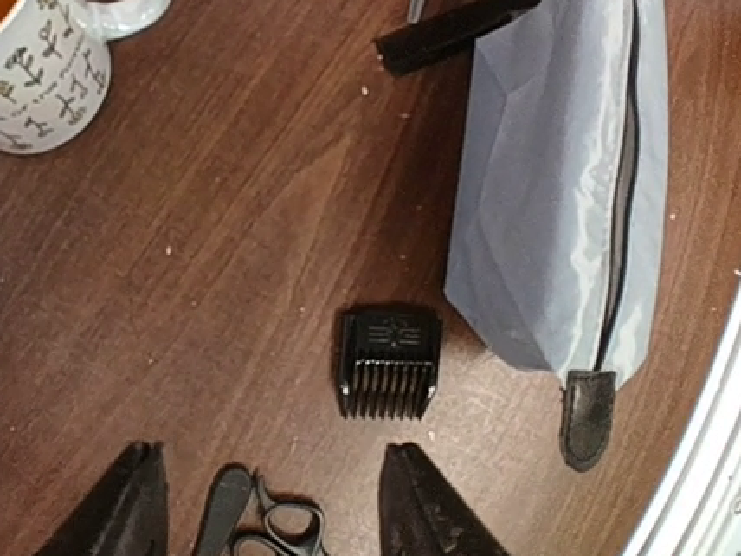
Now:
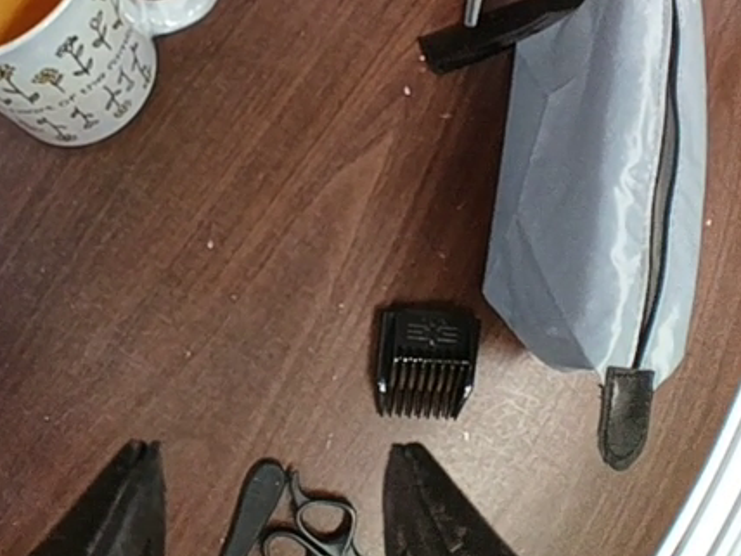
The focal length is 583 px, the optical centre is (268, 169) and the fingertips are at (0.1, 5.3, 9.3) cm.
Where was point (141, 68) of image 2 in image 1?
[94, 74]
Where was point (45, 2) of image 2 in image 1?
out of view
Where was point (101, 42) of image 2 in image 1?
[51, 51]
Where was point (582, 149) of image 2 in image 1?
[542, 151]
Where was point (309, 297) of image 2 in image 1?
[269, 301]
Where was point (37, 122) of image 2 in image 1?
out of view
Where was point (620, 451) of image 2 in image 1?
[582, 453]
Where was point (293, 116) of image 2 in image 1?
[250, 119]
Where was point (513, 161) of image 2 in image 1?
[472, 162]
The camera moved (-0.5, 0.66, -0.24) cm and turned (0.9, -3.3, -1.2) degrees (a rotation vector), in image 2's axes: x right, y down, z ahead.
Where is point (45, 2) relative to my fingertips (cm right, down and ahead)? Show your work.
In image 1: out of view, so can't triangulate
Depth ~ 26.8 cm
Right of the camera ~ -11.1 cm
Down from the camera ~ -8.3 cm
From the fingertips = (right, down, depth) - fingertips = (-11.1, -8.3, 26.8) - (0.1, 5.3, 9.3) = (-11.2, -13.6, 17.5) cm
Between the fingers? no
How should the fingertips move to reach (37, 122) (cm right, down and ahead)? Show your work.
In image 1: out of view, so can't triangulate
Depth ~ 25.1 cm
Right of the camera ~ -10.6 cm
Down from the camera ~ -2.2 cm
From the fingertips = (right, down, depth) - fingertips = (-10.6, -2.2, 25.1) - (0.1, 5.3, 9.3) = (-10.7, -7.5, 15.8) cm
Between the fingers? no
